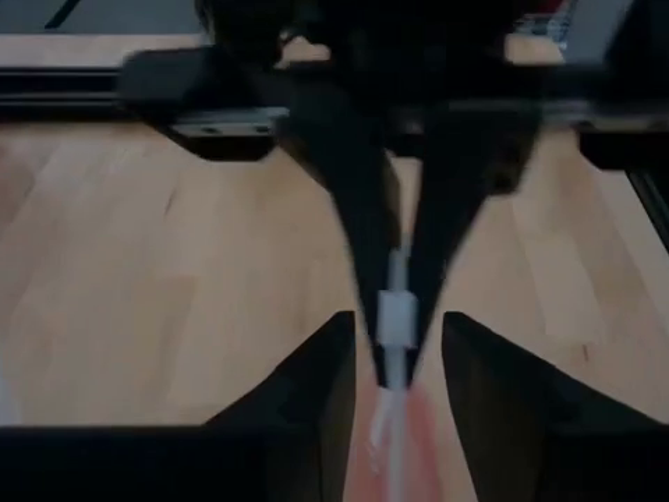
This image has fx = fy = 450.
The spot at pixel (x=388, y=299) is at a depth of 125 millimetres.
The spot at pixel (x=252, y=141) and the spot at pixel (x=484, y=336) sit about 125 millimetres from each other.
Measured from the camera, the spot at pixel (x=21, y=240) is 382 millimetres away.
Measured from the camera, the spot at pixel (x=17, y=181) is 427 millimetres away.
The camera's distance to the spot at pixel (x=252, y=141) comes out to 179 millimetres.
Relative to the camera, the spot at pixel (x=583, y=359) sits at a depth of 297 millimetres.
